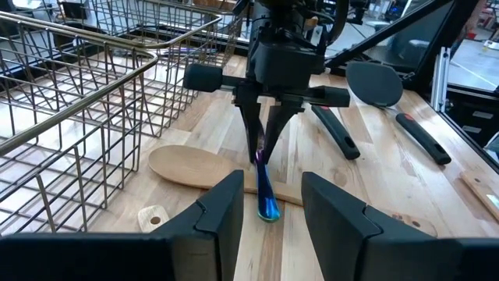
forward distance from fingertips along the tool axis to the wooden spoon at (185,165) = 16.9 centimeters
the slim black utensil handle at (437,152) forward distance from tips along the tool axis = 26.1 centimeters
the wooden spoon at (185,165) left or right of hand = left
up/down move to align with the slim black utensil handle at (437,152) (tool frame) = down: 8.8 centimeters
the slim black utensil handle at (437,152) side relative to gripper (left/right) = right
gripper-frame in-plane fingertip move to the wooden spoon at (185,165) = left: 8.6 centimeters and down: 6.7 centimeters
